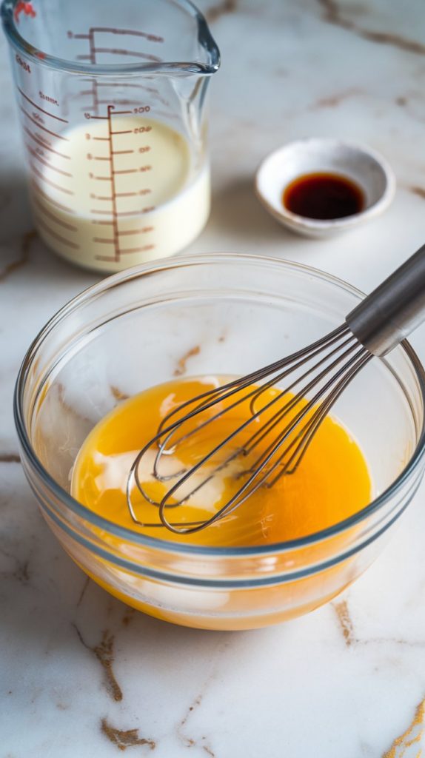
Q1. Width of the milk in measuring cup please. Answer in cm.
A1. About 9.6 cm, judging by the image.

Q2. Looking at this photo, is the dark brown liquid seen at (323, 196) or the egg yolk farther from where the picture was taken?
A2. The dark brown liquid is farther.

Q3. Give me the longest visible dimension of the small white ceramic bowl seen at (326, 163). Answer in cm.
A3. 8.2 cm end to end.

Q4. Report the depth value at the milk in measuring cup. Answer in cm.
A4. I'd say 75.3 cm.

Q5. What is the longest measurement of the dark brown liquid seen at (323, 196)? Answer in cm.
A5. I'd say 4.8 cm.

Q6. Length of the egg yolk? Answer in cm.
A6. Looks like 13.8 cm.

Q7. In the actual world, the milk in measuring cup seen at (117, 192) is how far from the dark brown liquid seen at (323, 196)? Answer in cm.
A7. 13.5 cm

